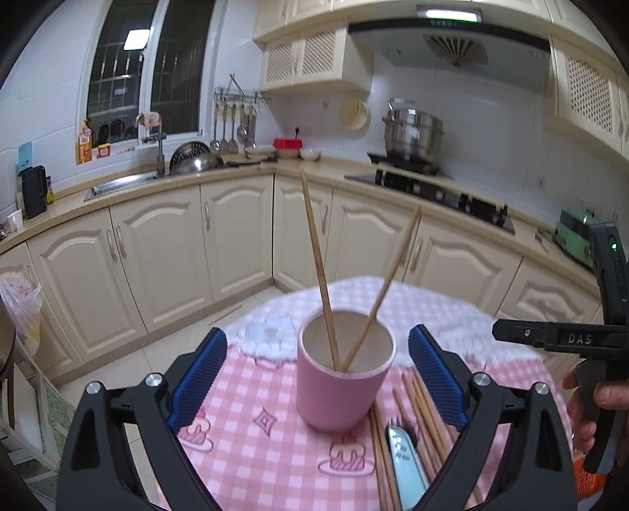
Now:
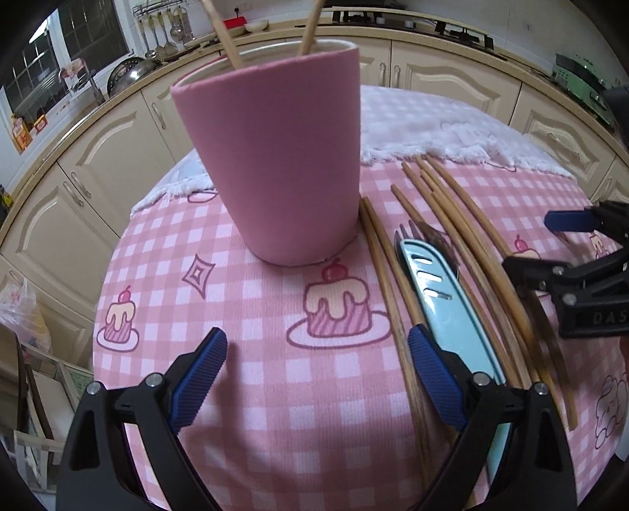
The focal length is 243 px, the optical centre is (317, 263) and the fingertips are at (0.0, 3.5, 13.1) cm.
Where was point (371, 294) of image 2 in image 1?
[366, 452]
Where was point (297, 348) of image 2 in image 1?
[322, 473]
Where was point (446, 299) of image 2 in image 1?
[406, 459]
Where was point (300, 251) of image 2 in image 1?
[331, 425]
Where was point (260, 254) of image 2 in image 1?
[308, 421]
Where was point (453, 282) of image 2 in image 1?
[411, 451]
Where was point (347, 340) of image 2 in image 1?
[350, 472]
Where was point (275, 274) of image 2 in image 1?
[315, 433]
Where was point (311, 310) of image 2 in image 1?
[333, 456]
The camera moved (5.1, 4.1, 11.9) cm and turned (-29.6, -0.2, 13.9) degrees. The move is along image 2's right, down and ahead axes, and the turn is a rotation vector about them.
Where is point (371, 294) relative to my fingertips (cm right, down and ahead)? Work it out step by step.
In image 1: (366, 452)
Lens distortion: too large to triangulate
Estimated depth ≈ 12.9 cm
Right of the camera = (x − centre x) × depth / focal length = (371 − 317) × 12.9 / 243 = 2.9 cm
Down from the camera = (y − centre y) × depth / focal length = (294 − 263) × 12.9 / 243 = 1.6 cm
Offset = (right, down, depth) − fingertips = (2.9, 1.6, 12.9) − (0.0, 3.5, 13.1) = (2.9, -1.9, -0.2) cm
Between the fingers? maybe
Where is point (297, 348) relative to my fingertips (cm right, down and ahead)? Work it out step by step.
In image 1: (322, 473)
Lens distortion: too large to triangulate
Estimated depth ≈ 11.7 cm
Right of the camera ≈ -1.0 cm
Down from the camera ≈ 4.3 cm
Offset = (right, down, depth) − fingertips = (-1.0, 4.3, 11.7) − (0.0, 3.5, 13.1) = (-1.0, 0.8, -1.4) cm
Between the fingers? yes
